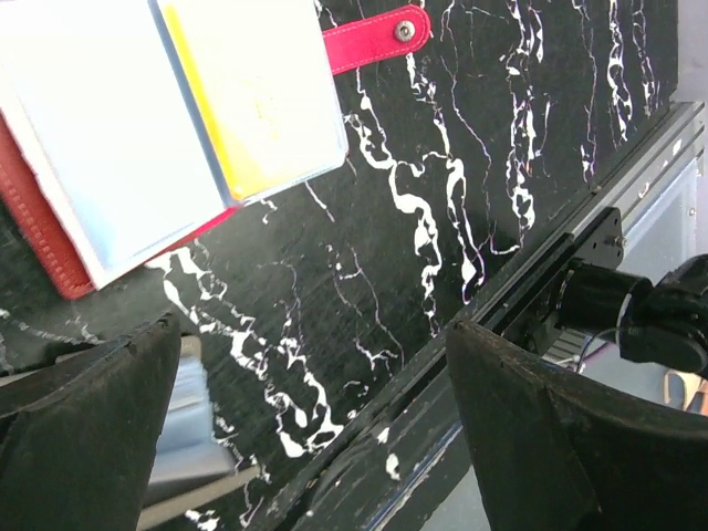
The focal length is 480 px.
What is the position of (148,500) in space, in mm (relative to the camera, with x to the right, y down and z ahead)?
(-76, 87, 170)

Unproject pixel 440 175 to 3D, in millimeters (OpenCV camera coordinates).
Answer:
(57, -59, 322)

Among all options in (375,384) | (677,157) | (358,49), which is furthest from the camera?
(677,157)

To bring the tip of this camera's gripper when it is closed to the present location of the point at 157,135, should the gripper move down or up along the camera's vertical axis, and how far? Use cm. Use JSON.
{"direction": "up", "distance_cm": 7.0}

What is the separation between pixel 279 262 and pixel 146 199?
8.8 centimetres

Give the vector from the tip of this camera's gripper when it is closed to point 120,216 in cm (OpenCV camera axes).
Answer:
(-7.5, -3.8, 2.6)

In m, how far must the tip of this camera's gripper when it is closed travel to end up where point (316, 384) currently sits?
0.155

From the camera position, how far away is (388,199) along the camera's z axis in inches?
11.69

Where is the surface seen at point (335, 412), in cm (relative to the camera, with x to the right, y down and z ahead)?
(-1.2, 9.5, 31.0)

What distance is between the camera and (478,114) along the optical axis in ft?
1.087

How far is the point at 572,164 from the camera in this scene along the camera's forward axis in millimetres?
426

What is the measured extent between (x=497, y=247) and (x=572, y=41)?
0.557 ft

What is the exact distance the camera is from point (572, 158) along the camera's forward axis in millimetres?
423

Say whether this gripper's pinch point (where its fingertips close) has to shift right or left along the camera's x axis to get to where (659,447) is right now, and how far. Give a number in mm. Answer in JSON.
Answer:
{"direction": "right", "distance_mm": 51}

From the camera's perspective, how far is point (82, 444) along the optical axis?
85 mm

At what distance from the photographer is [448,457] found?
1.331 feet

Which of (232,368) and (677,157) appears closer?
(232,368)

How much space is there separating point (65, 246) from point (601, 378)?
0.567m

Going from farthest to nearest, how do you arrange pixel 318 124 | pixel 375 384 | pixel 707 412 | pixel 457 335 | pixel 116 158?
pixel 707 412
pixel 375 384
pixel 318 124
pixel 116 158
pixel 457 335

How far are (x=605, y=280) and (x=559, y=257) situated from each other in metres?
0.045

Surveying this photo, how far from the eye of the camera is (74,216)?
162 millimetres

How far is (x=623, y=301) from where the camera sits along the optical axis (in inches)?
15.56

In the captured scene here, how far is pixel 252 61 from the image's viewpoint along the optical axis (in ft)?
0.635

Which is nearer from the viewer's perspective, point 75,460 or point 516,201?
point 75,460

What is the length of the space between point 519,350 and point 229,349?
0.170m

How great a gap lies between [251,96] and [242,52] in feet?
0.057

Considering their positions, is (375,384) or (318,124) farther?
(375,384)
